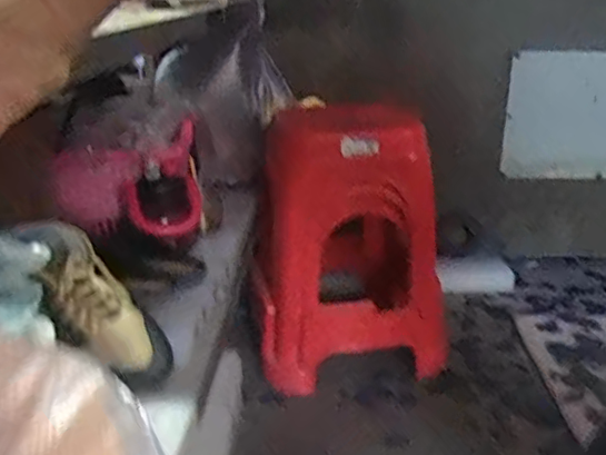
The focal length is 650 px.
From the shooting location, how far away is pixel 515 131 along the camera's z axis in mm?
1577

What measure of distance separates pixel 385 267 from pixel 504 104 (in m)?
0.49

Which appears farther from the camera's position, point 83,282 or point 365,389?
point 365,389

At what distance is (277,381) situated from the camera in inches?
48.82

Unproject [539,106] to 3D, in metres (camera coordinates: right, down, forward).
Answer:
(0.591, -0.302, 1.597)

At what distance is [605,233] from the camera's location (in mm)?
1731

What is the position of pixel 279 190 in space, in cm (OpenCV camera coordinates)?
(-4.8, -7.6, 137.1)

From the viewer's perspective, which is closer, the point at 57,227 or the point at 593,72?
the point at 57,227

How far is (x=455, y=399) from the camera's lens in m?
1.27

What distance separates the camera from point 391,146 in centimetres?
121.8

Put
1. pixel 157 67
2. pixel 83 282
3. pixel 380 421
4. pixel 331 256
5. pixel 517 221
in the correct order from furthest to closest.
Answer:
pixel 517 221 > pixel 331 256 > pixel 157 67 > pixel 380 421 > pixel 83 282

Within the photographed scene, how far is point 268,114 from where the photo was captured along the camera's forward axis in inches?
57.12

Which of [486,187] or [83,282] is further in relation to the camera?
[486,187]

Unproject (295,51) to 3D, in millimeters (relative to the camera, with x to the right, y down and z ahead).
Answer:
(-16, -390, 1467)

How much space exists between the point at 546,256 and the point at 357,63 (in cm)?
73.6

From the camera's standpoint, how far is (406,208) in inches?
49.50

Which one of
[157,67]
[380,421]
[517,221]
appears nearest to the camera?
[380,421]

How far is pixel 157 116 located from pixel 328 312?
530mm

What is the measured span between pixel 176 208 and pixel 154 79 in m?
0.35

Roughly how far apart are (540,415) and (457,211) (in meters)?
0.59

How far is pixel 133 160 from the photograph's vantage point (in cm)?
126.0

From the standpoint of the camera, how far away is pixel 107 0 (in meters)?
0.38

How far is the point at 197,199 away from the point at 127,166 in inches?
5.83
